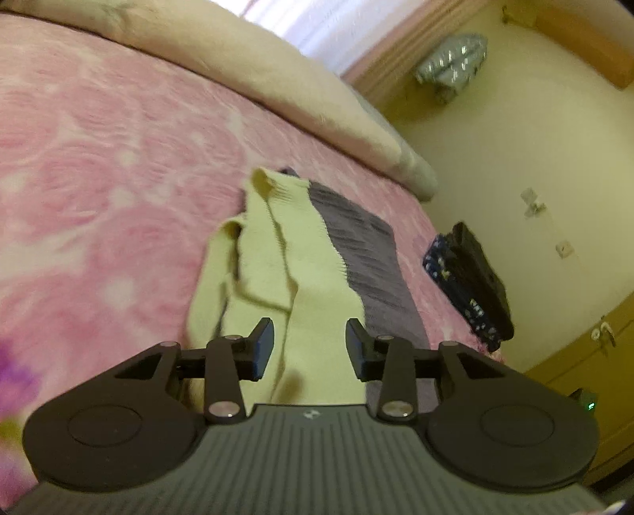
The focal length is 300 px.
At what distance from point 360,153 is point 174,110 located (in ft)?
1.909

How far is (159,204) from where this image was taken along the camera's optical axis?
249 mm

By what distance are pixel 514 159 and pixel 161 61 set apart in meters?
1.967

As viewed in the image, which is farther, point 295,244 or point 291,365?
point 295,244

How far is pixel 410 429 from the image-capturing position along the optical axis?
5.2 cm

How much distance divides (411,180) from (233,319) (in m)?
0.974

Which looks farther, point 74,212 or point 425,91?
point 425,91

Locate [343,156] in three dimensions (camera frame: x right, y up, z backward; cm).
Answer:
(9.0, 26.4, -80.7)

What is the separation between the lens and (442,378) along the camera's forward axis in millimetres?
77

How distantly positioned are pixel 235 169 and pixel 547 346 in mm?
1708

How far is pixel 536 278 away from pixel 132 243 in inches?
71.96

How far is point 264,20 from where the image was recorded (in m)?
1.351

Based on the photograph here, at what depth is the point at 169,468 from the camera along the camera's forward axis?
1.49 inches

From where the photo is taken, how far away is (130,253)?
0.646ft

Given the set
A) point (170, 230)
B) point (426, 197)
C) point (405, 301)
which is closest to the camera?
point (170, 230)

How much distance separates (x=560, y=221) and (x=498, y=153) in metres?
0.637

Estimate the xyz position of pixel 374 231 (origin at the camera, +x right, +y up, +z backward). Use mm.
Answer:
(96, 27, -443)

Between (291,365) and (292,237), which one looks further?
(292,237)

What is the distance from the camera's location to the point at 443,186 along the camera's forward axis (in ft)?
6.139

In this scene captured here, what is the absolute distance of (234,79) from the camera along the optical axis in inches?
20.62

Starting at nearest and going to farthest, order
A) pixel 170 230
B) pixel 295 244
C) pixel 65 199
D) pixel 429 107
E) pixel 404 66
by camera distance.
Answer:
1. pixel 65 199
2. pixel 170 230
3. pixel 295 244
4. pixel 404 66
5. pixel 429 107

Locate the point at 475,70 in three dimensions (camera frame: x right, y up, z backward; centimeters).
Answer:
(124.2, 135.3, -166.3)

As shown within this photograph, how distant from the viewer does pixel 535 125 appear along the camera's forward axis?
1412mm
